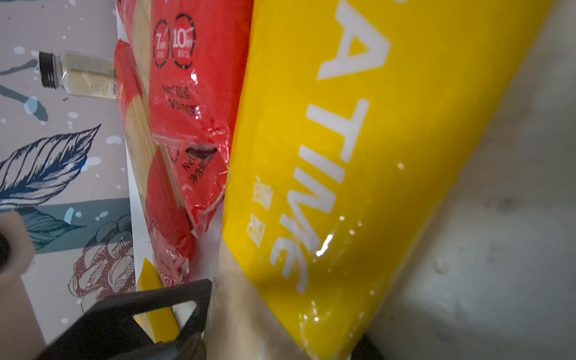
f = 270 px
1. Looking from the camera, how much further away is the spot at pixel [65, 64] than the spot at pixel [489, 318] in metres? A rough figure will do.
0.29m
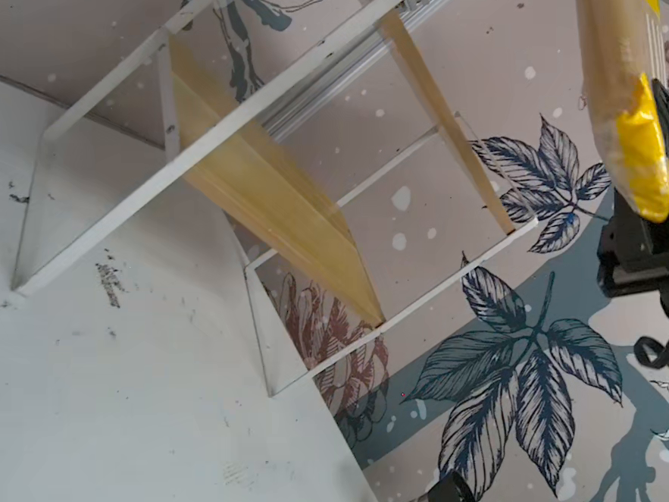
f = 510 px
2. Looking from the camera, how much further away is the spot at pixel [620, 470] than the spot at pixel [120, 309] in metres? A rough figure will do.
0.12m
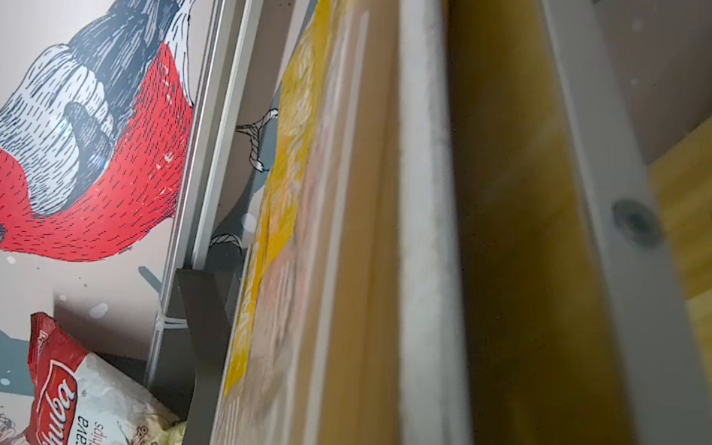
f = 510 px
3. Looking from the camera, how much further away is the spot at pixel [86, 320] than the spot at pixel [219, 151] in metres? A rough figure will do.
0.12m
